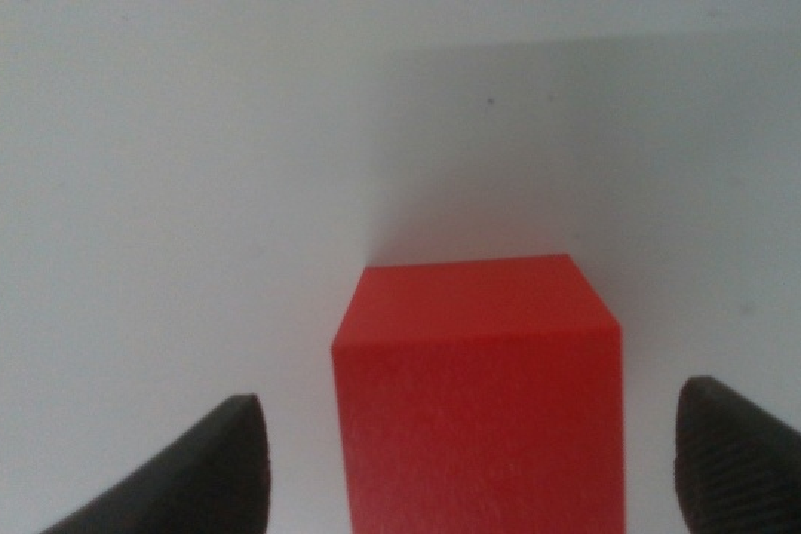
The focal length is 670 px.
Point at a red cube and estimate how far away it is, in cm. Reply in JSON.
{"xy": [478, 387], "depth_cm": 11.0}
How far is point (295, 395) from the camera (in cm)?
17.2
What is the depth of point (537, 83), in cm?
15.4
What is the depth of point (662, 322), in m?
0.17
